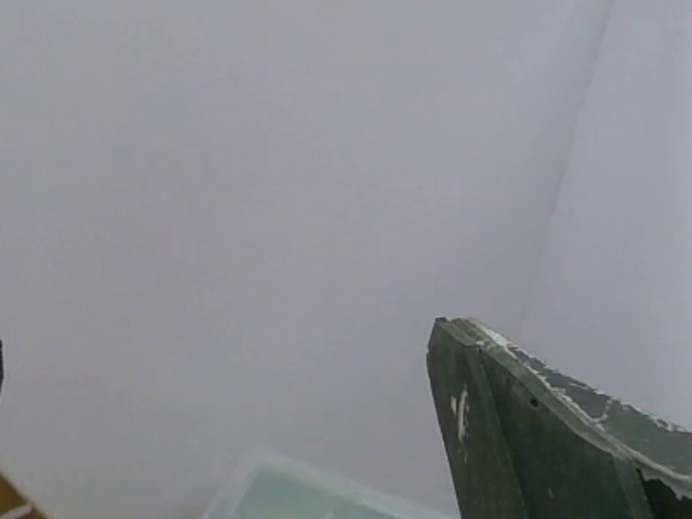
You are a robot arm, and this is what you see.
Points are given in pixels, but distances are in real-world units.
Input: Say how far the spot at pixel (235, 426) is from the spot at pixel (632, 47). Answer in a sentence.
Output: The 3D distance between the spot at pixel (235, 426) and the spot at pixel (632, 47) comes to 70.4 cm.
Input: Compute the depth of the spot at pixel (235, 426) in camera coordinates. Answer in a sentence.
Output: In camera coordinates, the spot at pixel (235, 426) has a depth of 92.1 cm.
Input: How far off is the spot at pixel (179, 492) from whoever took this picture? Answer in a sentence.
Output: In this image, the depth of the spot at pixel (179, 492) is roughly 90.6 cm.
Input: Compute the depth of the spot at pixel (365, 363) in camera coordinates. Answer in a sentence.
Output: The camera is separated from the spot at pixel (365, 363) by 100.5 cm.
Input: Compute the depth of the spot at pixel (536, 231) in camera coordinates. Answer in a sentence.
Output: The distance from the camera to the spot at pixel (536, 231) comes out to 110.4 cm.
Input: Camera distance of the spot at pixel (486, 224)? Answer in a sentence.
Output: Looking through the camera, the spot at pixel (486, 224) is about 104.2 cm away.
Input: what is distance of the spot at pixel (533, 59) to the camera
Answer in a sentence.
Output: The spot at pixel (533, 59) lies at roughly 98.9 cm from the camera.
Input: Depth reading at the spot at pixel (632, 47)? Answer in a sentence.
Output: Relative to the camera, the spot at pixel (632, 47) sits at a depth of 99.6 cm.
